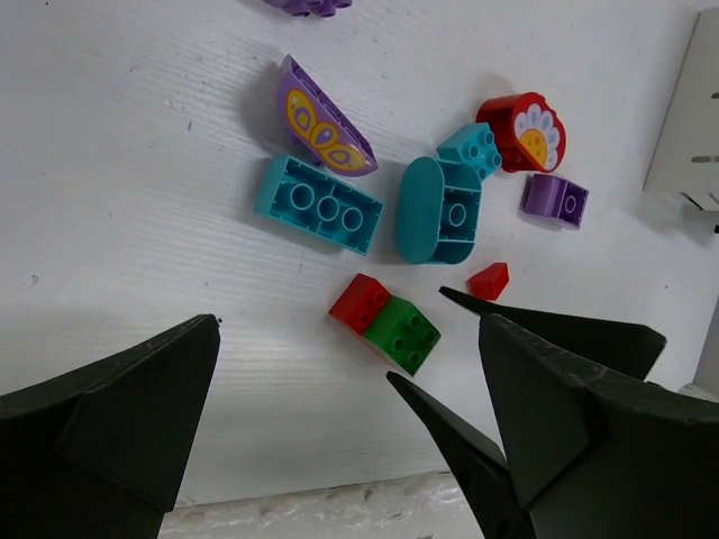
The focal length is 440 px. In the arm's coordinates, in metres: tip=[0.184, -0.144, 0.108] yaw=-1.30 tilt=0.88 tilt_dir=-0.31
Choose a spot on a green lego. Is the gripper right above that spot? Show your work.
Green lego: at (400, 330)
Going straight down, the gripper lands at: (246, 277)
Gap right in the image ≈ 0.075 m
Gap up in the image ≈ -0.034 m
Image right, in the arm's axes = (cos(yaw), sin(yaw)) = (cos(-1.30), sin(-1.30)) = (0.267, -0.964)
Image up, in the arm's axes = (-sin(yaw), cos(yaw)) = (0.964, 0.267)
Move = gap right × image right + gap up × image up = 0.075 × (0.267, -0.964) + (-0.034) × (0.964, 0.267) = (-0.013, -0.081) m
Goal = tip + move = (0.184, -0.144) + (-0.013, -0.081) = (0.171, -0.225) m
Distance to move = √((-0.013)² + (-0.081)²) = 0.082 m
Lined up (within 0.02 m)? 0.082 ≥ 0.02, so no
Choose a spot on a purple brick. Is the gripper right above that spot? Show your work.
Purple brick: at (555, 199)
Going straight down, the gripper lands at: (246, 277)
Gap right in the image ≈ 0.236 m
Gap up in the image ≈ 0.037 m
Image right, in the arm's axes = (cos(yaw), sin(yaw)) = (cos(-1.30), sin(-1.30)) = (0.267, -0.964)
Image up, in the arm's axes = (-sin(yaw), cos(yaw)) = (0.964, 0.267)
Move = gap right × image right + gap up × image up = 0.236 × (0.267, -0.964) + 0.037 × (0.964, 0.267) = (0.099, -0.218) m
Goal = tip + move = (0.184, -0.144) + (0.099, -0.218) = (0.283, -0.362) m
Distance to move = √(0.099² + (-0.218)²) = 0.239 m
Lined up (within 0.02 m)? 0.239 ≥ 0.02, so no
